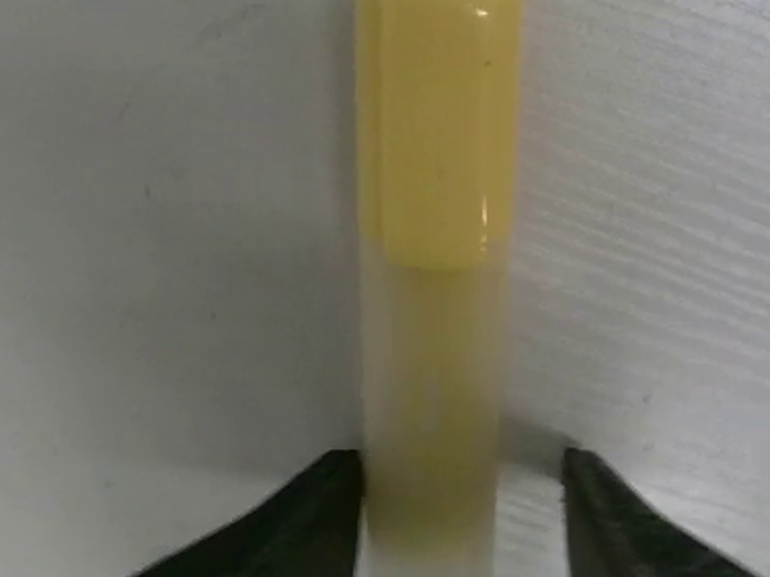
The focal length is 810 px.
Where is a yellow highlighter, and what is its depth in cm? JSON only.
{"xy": [434, 1], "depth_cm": 11.0}
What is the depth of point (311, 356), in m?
0.14
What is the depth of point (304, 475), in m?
0.13
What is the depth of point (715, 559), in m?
0.09
